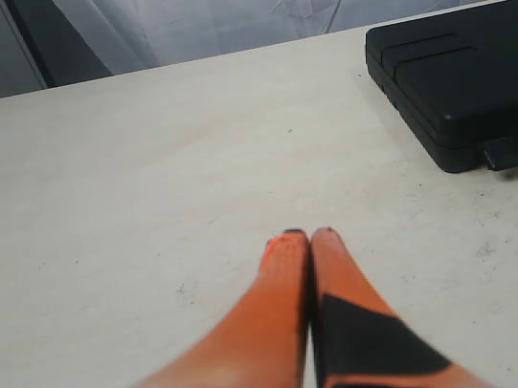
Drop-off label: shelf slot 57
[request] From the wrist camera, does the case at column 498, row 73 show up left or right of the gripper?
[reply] Easy: right.
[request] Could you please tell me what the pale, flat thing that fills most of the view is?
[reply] A tabletop or similar flat surface
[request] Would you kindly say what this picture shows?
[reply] A gripper with orange and black parts points across a pale, lightly marked surface towards a black, box-like object at the upper right.
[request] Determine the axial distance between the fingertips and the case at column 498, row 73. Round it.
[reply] About 0.30 m.
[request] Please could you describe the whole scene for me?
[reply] A pale, flat surface with small dark marks stretches across most of the view, with a greyish background beyond its far edge. A black, box-like object with rounded edges sits at the upper right, partly cut off by the frame. Blurry orange and black gripper fingers reach up from the bottom centre.
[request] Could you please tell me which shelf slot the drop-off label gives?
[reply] Slot 57
